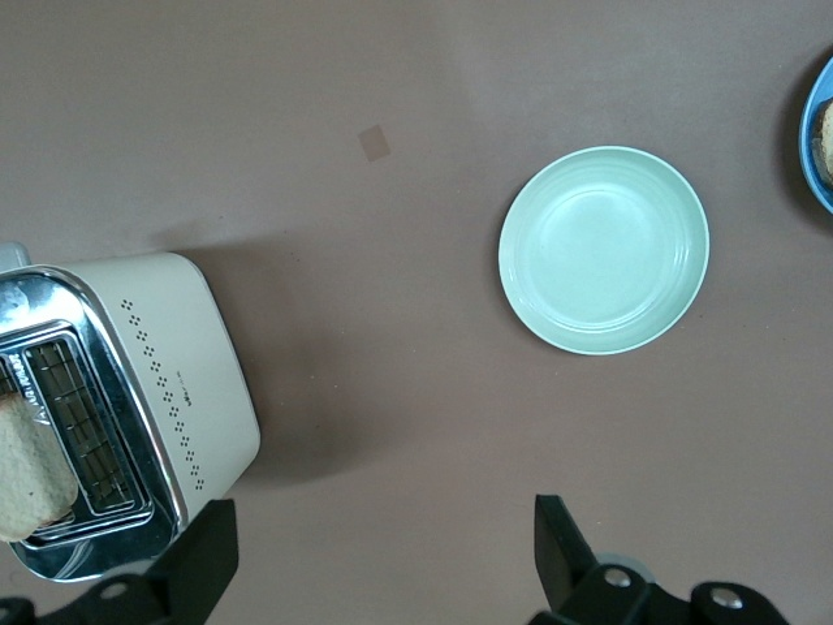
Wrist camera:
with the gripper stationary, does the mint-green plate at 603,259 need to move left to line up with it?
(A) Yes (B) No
A
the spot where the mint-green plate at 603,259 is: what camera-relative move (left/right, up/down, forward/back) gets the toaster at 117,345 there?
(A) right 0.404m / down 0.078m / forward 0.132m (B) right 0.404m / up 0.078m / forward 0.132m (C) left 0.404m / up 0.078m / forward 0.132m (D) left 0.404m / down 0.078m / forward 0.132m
B
